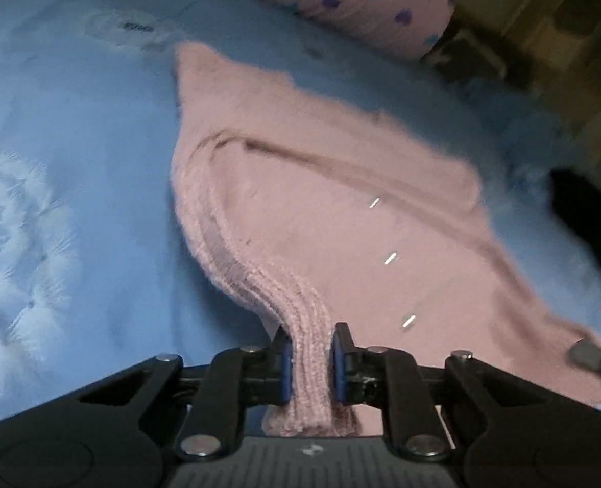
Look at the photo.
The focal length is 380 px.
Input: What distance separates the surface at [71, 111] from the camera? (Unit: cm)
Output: 28.4 cm
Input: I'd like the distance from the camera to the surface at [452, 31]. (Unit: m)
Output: 1.175 m
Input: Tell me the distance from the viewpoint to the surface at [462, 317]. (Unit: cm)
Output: 31.3 cm
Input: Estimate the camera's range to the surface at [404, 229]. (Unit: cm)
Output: 37.3 cm
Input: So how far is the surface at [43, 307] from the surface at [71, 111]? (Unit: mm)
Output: 200 mm
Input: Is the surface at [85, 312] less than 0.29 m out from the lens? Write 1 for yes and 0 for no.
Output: 1
